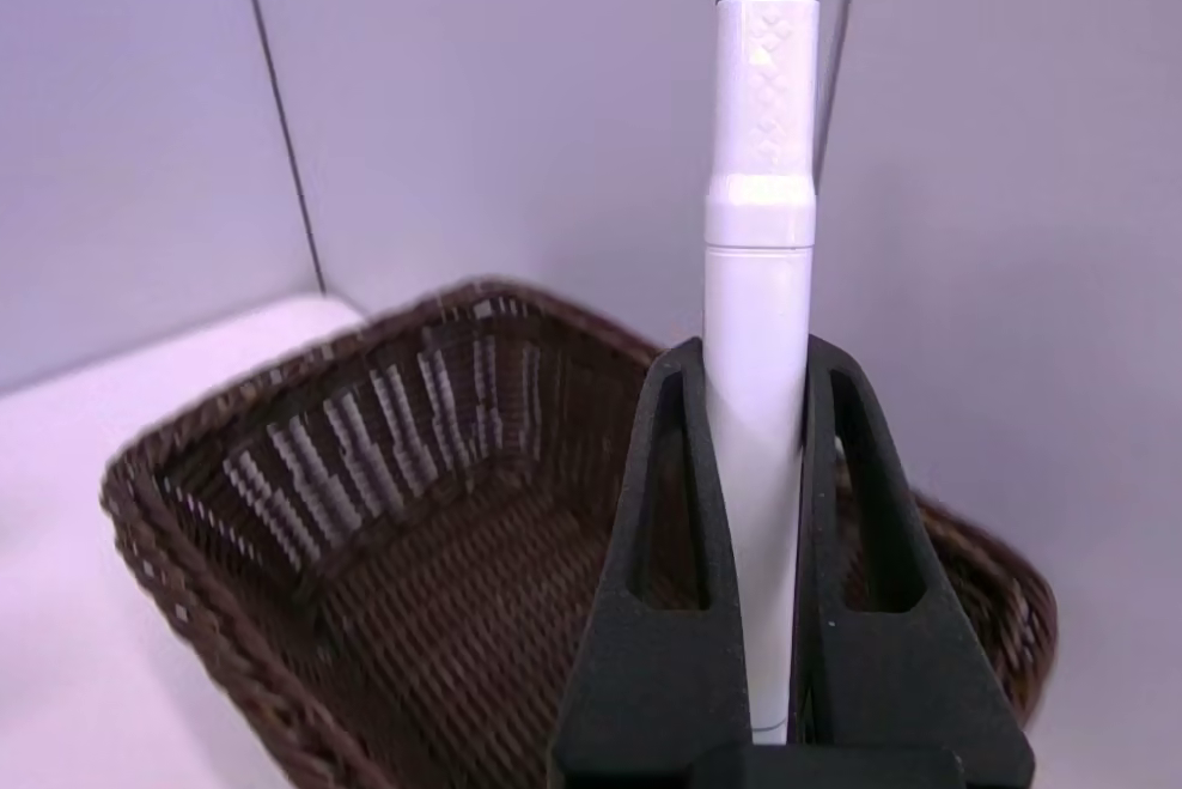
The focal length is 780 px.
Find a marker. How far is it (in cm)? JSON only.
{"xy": [757, 263], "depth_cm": 10.2}
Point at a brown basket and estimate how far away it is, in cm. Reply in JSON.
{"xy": [302, 528], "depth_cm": 34.0}
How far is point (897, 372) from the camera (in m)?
0.266
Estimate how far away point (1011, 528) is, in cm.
26.2
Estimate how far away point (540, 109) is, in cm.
33.7
